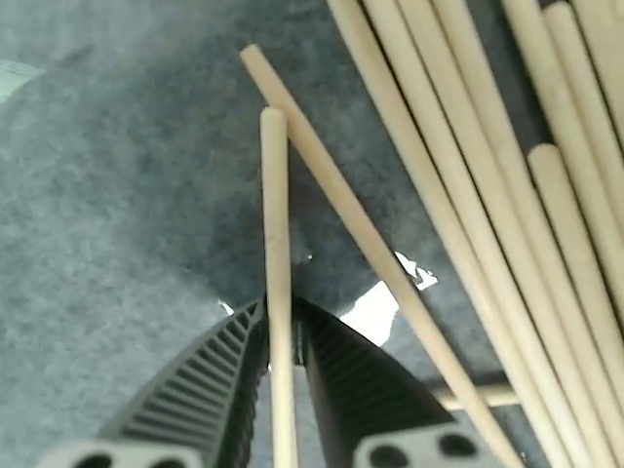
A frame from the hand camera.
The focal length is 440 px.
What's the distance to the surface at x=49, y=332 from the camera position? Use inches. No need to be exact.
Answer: 5 inches
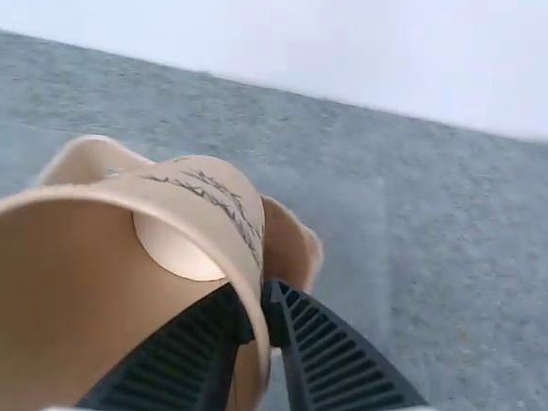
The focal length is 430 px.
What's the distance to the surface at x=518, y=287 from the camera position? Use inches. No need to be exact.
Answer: 18 inches
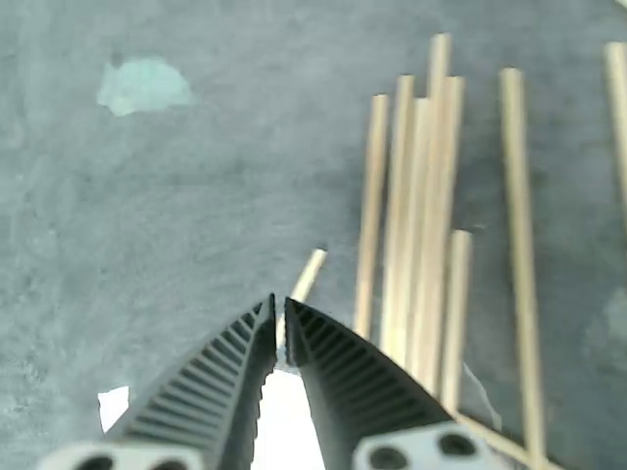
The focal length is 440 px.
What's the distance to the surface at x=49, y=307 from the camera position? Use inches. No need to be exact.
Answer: 8 inches
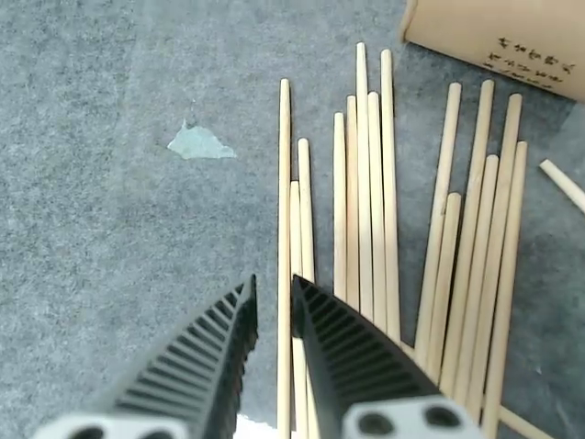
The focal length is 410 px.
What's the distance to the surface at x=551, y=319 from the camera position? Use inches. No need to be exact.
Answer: 7 inches
